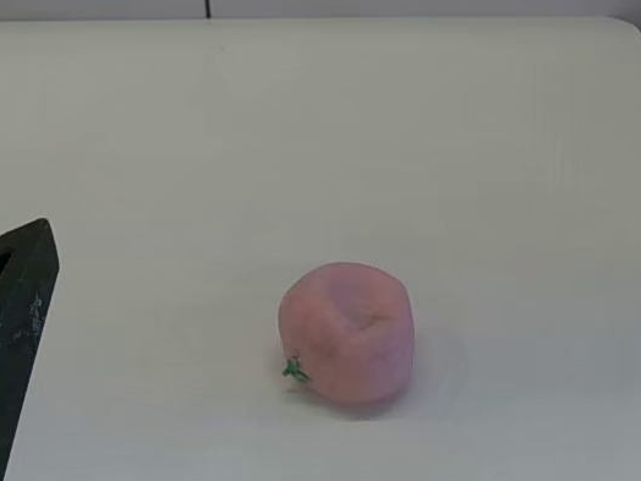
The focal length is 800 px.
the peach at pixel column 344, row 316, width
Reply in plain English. The breadth of the peach at pixel column 344, row 316 is about 6.3 cm.
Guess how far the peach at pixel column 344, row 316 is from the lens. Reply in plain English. The range from the camera to the peach at pixel column 344, row 316 is 37.3 cm.
